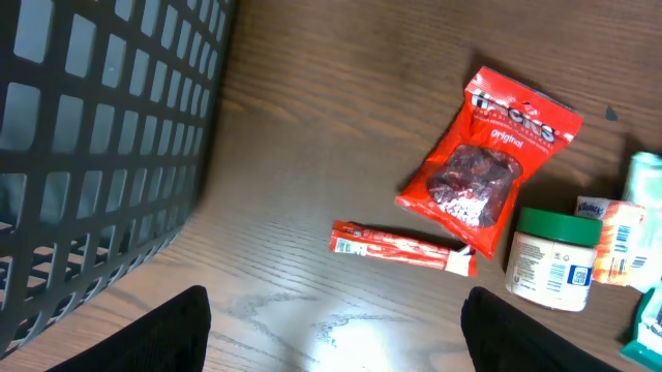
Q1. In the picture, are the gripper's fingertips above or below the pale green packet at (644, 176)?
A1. Below.

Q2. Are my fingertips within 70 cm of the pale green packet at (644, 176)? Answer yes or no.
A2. Yes.

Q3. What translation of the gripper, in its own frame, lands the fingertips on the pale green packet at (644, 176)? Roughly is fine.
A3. 30 cm right; 6 cm down; 22 cm forward.

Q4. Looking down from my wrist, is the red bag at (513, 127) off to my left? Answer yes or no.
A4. No.

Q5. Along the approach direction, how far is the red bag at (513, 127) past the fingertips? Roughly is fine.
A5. 23 cm forward.

